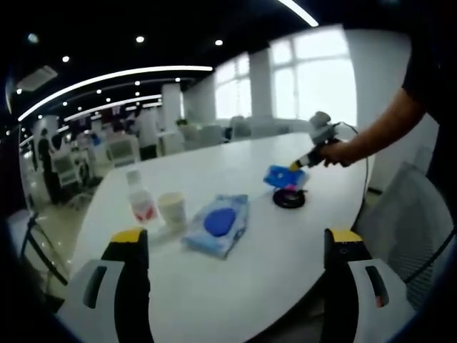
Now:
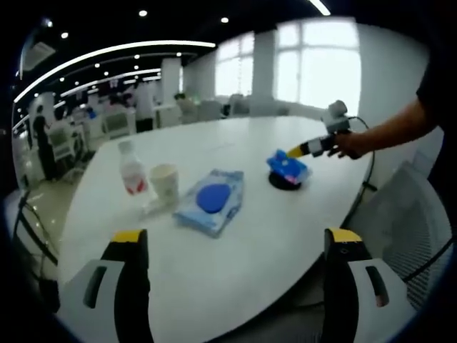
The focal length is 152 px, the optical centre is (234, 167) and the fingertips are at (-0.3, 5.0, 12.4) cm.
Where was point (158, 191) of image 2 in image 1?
[166, 218]
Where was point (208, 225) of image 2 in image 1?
[216, 248]
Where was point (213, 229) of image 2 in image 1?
[221, 252]
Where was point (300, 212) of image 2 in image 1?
[303, 228]
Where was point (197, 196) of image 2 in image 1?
[204, 221]
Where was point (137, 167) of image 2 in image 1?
[145, 195]
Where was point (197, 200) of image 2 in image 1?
[204, 225]
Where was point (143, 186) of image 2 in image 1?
[152, 214]
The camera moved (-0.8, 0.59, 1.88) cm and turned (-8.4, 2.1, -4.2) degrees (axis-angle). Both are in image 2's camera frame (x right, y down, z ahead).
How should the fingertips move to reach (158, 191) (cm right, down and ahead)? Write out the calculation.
Same point in image 1: (166, 218)
Lens distortion: too large to triangulate
Estimated depth ≈ 31.7 cm
Right of the camera ≈ -17.8 cm
Down from the camera ≈ 5.7 cm
Offset = (right, down, depth) - fingertips = (-17.8, 5.7, 31.7) - (-0.3, 5.0, 12.4) = (-17.5, 0.7, 19.3) cm
Between the fingers? no
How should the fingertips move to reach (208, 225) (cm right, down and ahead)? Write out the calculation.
Same point in image 1: (216, 248)
Lens distortion: too large to triangulate
Estimated depth ≈ 27.9 cm
Right of the camera ≈ -5.1 cm
Down from the camera ≈ 11.4 cm
Offset = (right, down, depth) - fingertips = (-5.1, 11.4, 27.9) - (-0.3, 5.0, 12.4) = (-4.8, 6.4, 15.5) cm
Between the fingers? no
